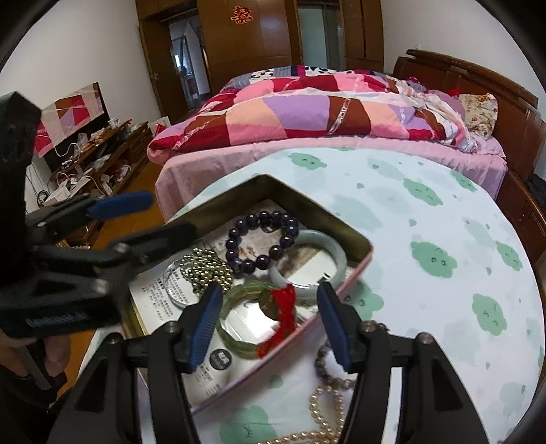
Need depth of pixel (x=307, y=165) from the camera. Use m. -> around 0.302 metres
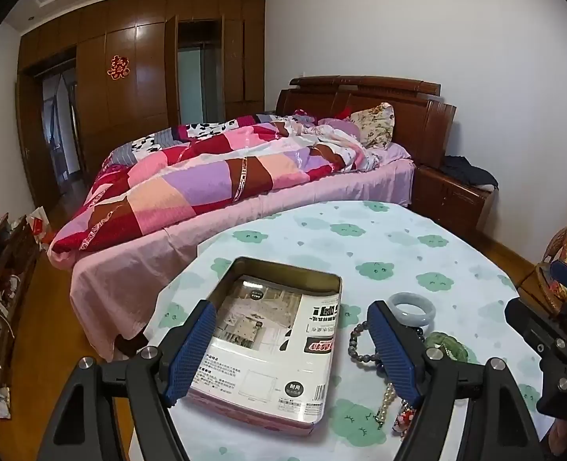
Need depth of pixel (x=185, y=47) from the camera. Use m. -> around 2.678 metres
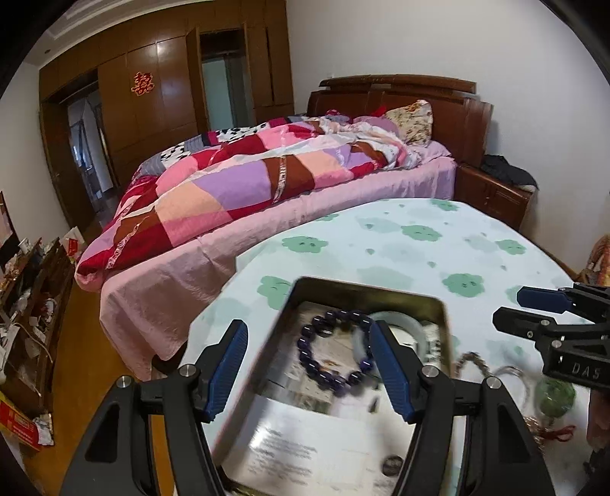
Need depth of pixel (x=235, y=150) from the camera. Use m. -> around 0.915 metres
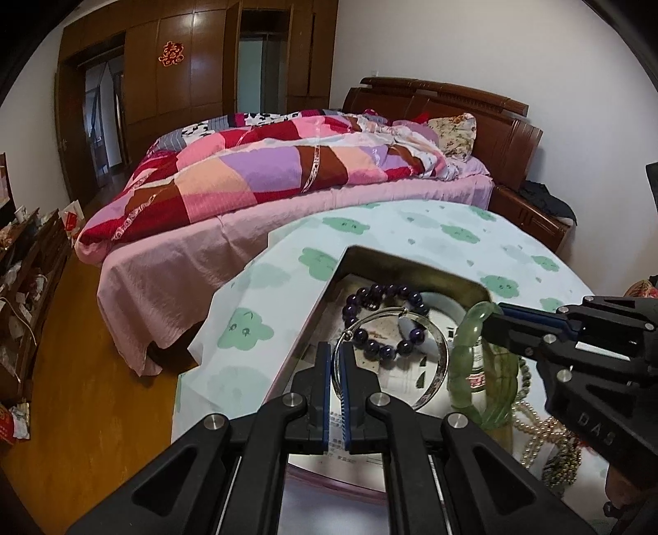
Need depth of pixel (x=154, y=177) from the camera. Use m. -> around 0.735 metres
